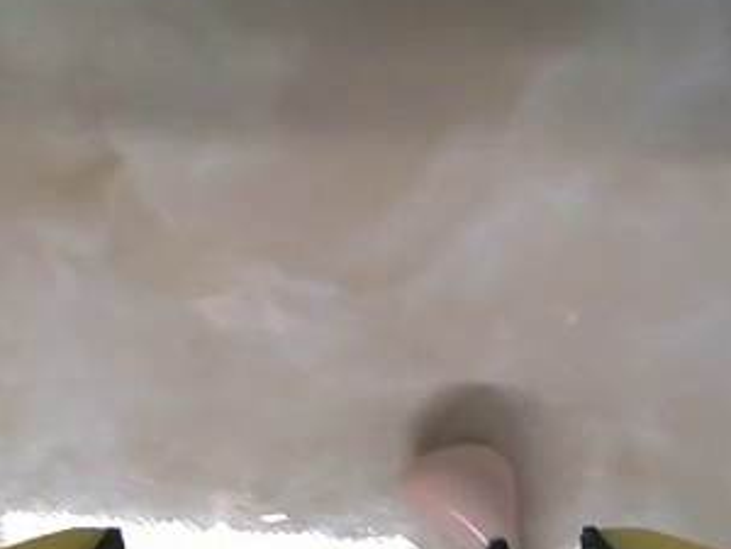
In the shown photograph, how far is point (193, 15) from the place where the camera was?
0.125m

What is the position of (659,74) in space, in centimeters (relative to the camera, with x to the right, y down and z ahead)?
(3.9, -2.7, 12.6)

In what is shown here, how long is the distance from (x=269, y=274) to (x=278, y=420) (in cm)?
2.3

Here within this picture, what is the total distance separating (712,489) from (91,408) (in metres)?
0.094

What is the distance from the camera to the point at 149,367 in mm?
143

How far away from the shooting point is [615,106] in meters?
0.128

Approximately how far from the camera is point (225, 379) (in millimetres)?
143

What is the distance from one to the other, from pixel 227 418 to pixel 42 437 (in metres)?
0.029

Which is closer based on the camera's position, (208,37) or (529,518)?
(208,37)

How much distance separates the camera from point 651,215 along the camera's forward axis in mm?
133

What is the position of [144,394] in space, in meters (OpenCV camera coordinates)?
(-0.033, 0.018, 0.144)

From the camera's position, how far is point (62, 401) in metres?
0.145

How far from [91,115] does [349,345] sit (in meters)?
0.049

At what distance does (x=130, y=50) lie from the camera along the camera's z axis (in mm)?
127

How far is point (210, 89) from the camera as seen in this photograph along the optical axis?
129 millimetres

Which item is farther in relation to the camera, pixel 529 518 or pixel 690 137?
pixel 529 518

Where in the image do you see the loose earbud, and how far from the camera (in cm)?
(466, 501), 13.6 cm
